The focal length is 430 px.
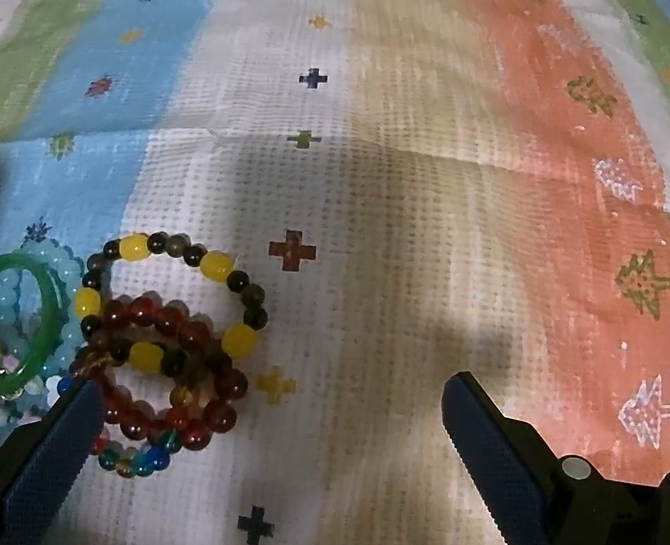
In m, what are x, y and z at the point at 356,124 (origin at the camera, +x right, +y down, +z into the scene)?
(0.012, -0.077, 0.214)

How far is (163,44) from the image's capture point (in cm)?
24.4

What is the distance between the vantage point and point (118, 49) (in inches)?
9.62

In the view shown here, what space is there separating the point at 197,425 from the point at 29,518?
0.317 ft

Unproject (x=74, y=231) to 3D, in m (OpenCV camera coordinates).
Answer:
(-0.131, -0.021, 0.188)

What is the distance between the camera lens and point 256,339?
0.534 feet

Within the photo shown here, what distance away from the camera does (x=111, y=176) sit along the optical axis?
0.199m

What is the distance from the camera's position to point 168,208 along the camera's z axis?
191mm

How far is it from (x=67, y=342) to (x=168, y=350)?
0.056 metres

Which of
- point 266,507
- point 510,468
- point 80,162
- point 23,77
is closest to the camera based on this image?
point 510,468

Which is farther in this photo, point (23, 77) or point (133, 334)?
point (23, 77)

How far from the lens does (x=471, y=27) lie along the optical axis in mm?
260

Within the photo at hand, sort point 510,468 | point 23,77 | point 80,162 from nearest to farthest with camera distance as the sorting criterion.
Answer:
point 510,468 → point 80,162 → point 23,77

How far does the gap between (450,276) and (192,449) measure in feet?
0.424

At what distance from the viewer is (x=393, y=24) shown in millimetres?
255

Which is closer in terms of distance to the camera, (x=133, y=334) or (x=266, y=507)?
(x=266, y=507)

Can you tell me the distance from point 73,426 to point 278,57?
229 millimetres

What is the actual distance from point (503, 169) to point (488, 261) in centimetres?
5.6

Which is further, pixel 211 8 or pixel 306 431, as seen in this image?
pixel 211 8

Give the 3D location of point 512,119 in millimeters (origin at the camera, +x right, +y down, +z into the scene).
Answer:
(105, -87, 223)

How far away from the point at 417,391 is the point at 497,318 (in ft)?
0.158

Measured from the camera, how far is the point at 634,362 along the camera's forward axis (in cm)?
17.4

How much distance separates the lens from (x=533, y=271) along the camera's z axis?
18.8cm
